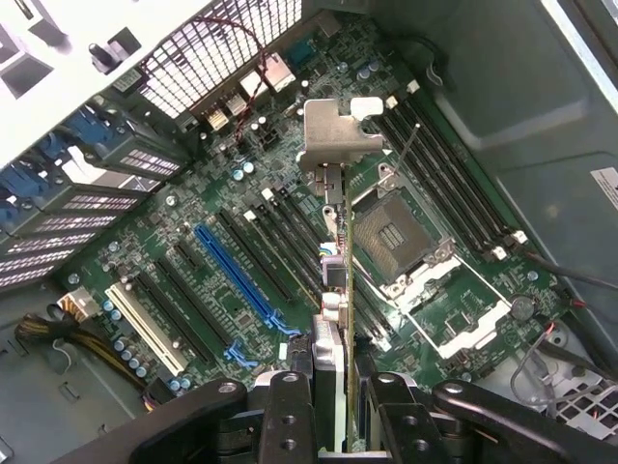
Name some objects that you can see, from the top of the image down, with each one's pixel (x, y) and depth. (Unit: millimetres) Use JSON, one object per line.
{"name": "black cable bundle", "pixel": [440, 59], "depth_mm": 263}
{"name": "metal computer case", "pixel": [528, 88], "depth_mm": 210}
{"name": "green motherboard", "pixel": [254, 196], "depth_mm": 297}
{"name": "black cable bundle", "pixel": [559, 271], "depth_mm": 267}
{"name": "black cable bundle", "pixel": [33, 328], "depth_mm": 235}
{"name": "black cable bundle", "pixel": [545, 347], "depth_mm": 329}

